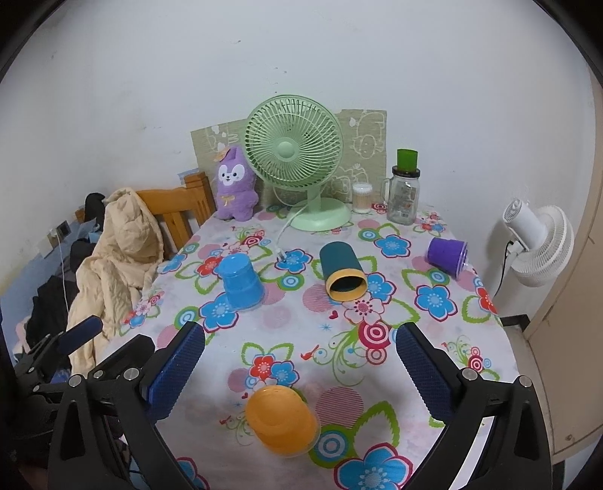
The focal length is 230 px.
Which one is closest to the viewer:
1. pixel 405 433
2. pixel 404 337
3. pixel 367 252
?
pixel 404 337

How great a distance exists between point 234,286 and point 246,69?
1.958 ft

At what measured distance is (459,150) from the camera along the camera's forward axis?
518mm

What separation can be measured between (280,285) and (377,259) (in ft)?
0.656

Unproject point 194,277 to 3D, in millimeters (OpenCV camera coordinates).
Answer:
(-229, 43, 470)

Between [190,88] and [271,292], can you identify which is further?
[190,88]

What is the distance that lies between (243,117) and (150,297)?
547 millimetres

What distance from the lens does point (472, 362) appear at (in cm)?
23.8

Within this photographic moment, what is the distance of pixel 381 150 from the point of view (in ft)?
1.907

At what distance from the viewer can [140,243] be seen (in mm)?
678

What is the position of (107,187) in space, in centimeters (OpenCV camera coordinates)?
(-88.5, -32.5, 75.9)

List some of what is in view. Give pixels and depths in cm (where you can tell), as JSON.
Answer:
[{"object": "blue cup", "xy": [240, 282], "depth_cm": 35.1}, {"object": "purple cup", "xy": [447, 252], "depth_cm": 36.7}, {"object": "green lid", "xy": [407, 160], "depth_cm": 46.8}, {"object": "purple plush toy", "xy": [233, 188], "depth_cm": 61.5}, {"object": "white fan", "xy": [538, 241]}, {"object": "orange cup", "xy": [280, 420], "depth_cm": 16.2}]

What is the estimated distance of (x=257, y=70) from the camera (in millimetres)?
485

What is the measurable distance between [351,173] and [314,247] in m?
0.285

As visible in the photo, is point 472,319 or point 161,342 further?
point 161,342

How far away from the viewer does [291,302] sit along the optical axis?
387 millimetres

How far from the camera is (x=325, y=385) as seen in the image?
262 mm

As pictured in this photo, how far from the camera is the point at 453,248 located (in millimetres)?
357
